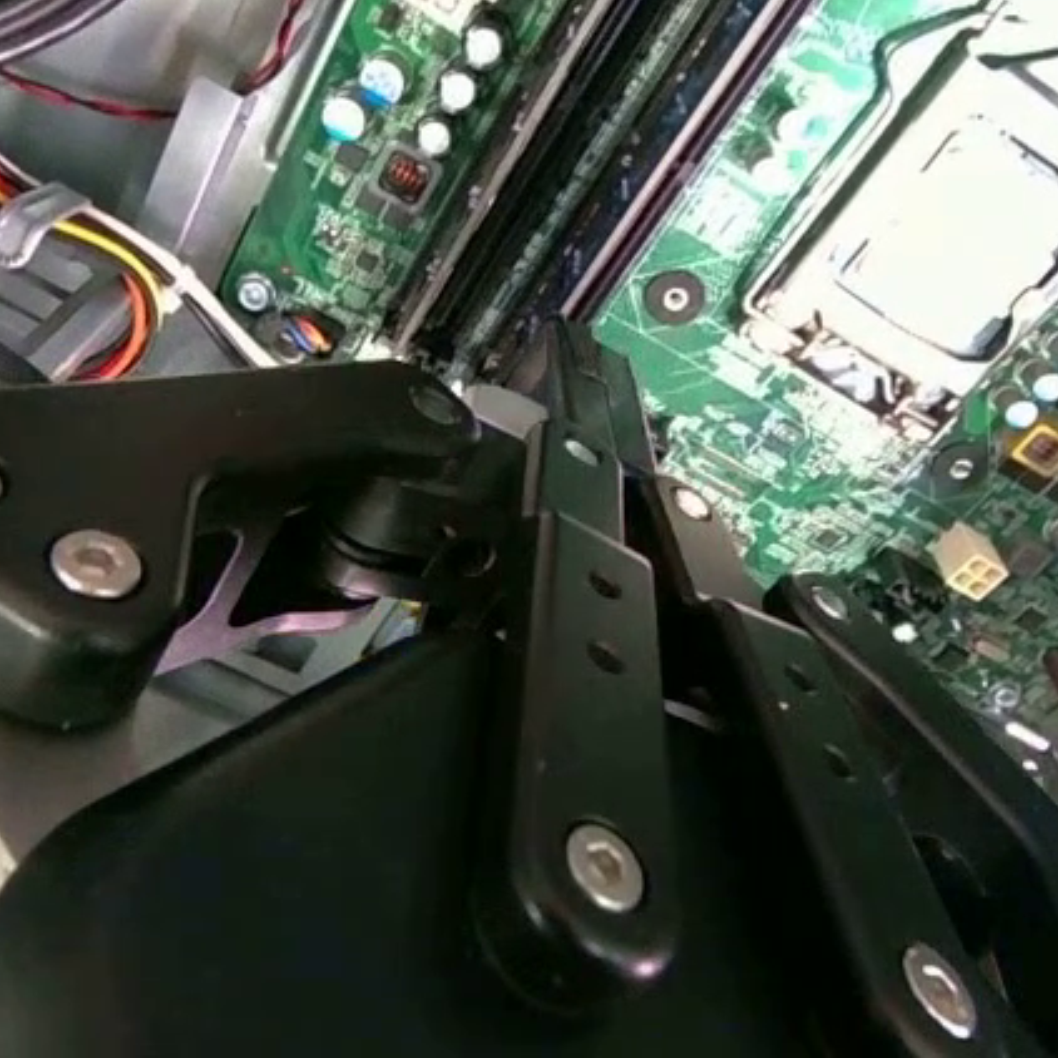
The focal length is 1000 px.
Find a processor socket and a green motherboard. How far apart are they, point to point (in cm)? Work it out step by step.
Processor socket: pixel (979, 191), depth ≈ 17.9 cm
Green motherboard: pixel (961, 312), depth ≈ 19.1 cm
Difference in the image plane ≈ 2.0 cm
Depth difference = 19.1 − 17.9 = 1.2 cm
Straight-line distance = √(difference in the image plane² + depth difference²) = √(2.0² + 1.2²) = 2.3 cm
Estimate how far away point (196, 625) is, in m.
0.096
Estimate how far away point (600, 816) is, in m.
0.066
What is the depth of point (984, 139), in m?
0.175
